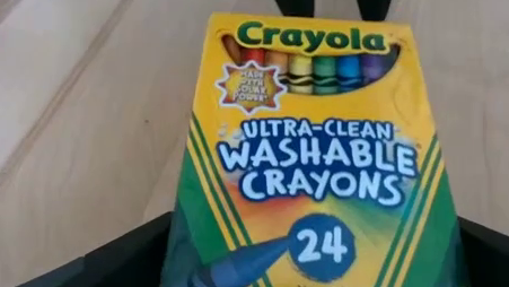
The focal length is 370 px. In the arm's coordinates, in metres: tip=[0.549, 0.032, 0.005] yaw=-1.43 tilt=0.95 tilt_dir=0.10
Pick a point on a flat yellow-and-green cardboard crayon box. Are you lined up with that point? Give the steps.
Flat yellow-and-green cardboard crayon box: at (315, 166)
Spot straight below the gripper: (305, 224)
Error right in the picture ≈ 0.001 m
Error up in the picture ≈ 0.007 m
Picture right, in the arm's axes = (cos(yaw), sin(yaw)) = (cos(-1.43), sin(-1.43)) = (0.140, -0.990)
Picture up, in the arm's axes = (-sin(yaw), cos(yaw)) = (0.990, 0.140)
Move = error right · picture right + error up · picture up = 0.001 · (0.140, -0.990) + 0.007 · (0.990, 0.140) = (0.007, 0.000) m
Goal = tip + move = (0.549, 0.032) + (0.007, 0.000) = (0.556, 0.032) m
Distance to move = √(0.007² + 0.000²) = 0.007 m
Lined up (within 0.02 m)? 0.007 < 0.02, so yes
